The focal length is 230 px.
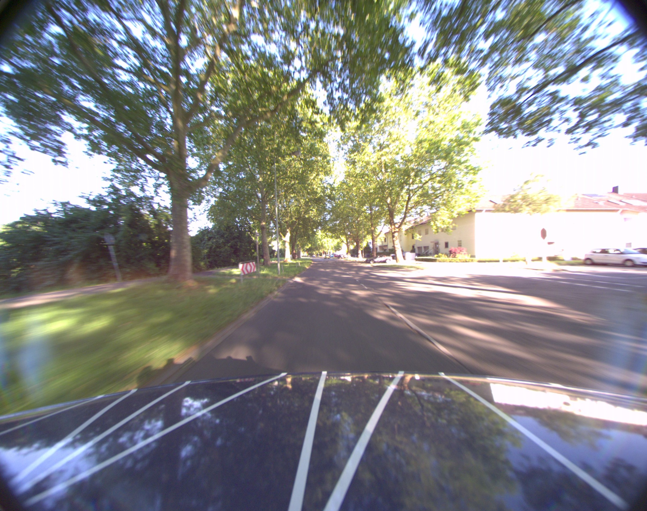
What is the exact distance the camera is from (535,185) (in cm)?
1619

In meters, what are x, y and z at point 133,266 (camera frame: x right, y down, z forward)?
(-12.49, 0.57, 14.87)

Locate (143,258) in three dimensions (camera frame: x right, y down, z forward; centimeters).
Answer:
(-1252, 2, 1568)

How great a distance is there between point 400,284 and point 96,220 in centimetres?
1869

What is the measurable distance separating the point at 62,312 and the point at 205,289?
4097 mm

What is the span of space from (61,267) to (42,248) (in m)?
2.22

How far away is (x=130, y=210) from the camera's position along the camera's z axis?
629 inches

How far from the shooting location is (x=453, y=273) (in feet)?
52.6

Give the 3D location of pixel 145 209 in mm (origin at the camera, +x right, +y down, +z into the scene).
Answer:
(-13124, -3517, 16591)

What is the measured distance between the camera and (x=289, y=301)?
8.47 meters

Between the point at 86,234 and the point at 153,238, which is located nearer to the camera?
the point at 86,234

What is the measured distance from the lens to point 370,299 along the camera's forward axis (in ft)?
27.5

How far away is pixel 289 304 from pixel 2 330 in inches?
242

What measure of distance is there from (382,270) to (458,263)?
43.5 feet

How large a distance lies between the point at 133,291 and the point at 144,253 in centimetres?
972

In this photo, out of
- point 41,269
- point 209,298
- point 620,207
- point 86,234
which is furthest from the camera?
point 620,207

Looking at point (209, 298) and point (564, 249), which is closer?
point (209, 298)

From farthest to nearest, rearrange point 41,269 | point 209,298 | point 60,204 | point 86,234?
point 60,204 > point 86,234 > point 41,269 > point 209,298

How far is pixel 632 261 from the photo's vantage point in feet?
55.2

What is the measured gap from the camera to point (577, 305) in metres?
6.56

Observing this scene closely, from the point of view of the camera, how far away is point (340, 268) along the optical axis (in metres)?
26.0

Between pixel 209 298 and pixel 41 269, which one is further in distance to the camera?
pixel 41 269

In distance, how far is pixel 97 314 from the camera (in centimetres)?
567
